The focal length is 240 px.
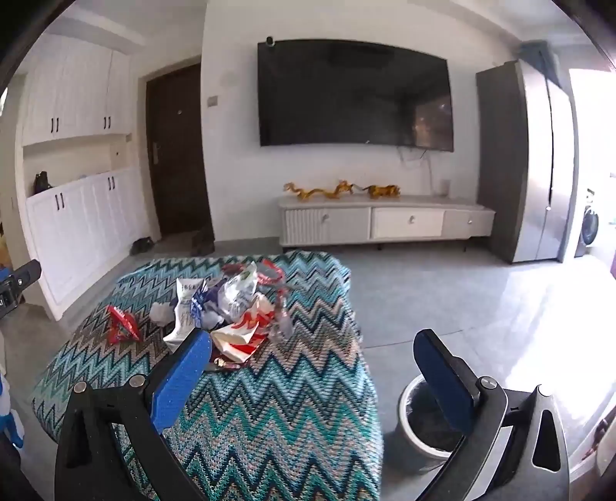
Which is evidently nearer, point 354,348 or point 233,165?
point 354,348

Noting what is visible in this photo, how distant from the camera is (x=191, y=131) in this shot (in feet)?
5.25

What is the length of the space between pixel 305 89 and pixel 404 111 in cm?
69.5

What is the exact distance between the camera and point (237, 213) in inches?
72.65

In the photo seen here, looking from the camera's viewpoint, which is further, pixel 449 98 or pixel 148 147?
pixel 148 147

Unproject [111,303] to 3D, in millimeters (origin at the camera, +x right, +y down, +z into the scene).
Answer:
(-429, 87, 365)

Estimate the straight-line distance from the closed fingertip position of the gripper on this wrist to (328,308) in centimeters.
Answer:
24.6

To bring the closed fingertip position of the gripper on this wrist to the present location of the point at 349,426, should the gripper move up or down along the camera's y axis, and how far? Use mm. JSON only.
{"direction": "down", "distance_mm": 144}

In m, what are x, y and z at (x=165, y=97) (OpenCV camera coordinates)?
(-1.322, -1.476, 1.429)

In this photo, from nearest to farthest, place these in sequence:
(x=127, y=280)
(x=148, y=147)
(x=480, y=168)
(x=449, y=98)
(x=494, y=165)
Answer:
(x=127, y=280), (x=449, y=98), (x=494, y=165), (x=480, y=168), (x=148, y=147)

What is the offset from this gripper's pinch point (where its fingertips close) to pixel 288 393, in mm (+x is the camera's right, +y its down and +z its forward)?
(-30, 119, 123)

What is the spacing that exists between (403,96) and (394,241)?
3.400 ft

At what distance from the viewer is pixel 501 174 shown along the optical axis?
1247 millimetres

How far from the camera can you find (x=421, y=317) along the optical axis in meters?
0.95

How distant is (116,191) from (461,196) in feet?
9.44

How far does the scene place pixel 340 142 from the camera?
1.48m

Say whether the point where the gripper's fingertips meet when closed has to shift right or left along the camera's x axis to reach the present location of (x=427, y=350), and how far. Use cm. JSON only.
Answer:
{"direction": "right", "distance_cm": 5.1}

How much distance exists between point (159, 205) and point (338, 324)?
239.7 cm

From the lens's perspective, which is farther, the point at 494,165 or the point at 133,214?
the point at 133,214

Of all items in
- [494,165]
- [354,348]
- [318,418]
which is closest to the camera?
[318,418]

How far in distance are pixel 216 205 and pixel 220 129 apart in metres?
0.64

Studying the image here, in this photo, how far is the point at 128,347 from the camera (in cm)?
28.2

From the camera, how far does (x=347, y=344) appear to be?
1.021ft

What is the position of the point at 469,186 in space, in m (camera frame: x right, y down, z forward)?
(1.241, -0.603, 1.511)

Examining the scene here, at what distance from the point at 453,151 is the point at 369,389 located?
1.78 meters

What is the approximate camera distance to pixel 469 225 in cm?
143.9

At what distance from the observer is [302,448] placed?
7.72 inches
